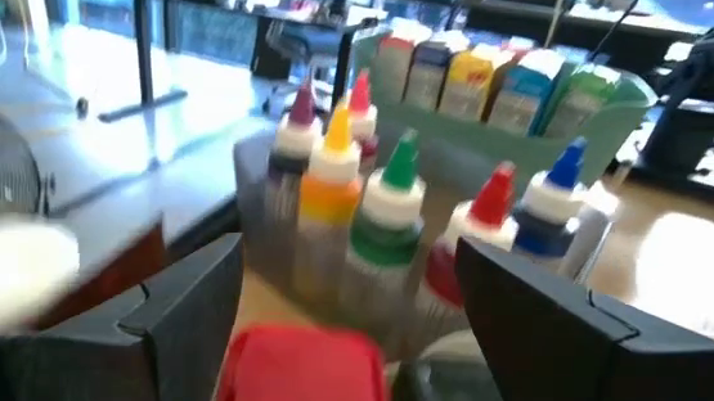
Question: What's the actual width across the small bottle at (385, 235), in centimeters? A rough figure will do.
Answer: 3 centimeters

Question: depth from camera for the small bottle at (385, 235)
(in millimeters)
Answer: 195 millimeters

